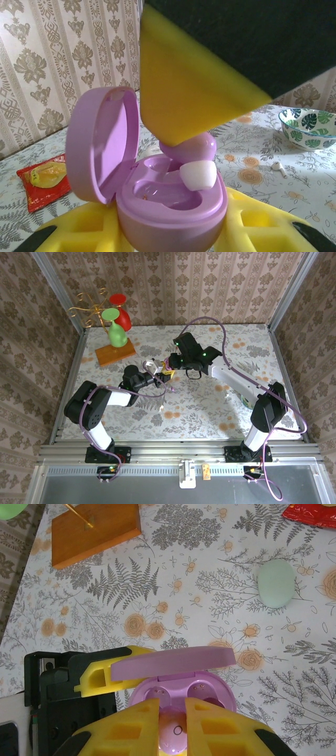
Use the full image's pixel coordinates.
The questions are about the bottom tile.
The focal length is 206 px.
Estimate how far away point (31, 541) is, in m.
0.572
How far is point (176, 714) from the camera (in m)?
0.093
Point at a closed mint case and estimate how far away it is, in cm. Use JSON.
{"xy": [277, 582], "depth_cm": 24.9}
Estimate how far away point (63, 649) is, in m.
0.405
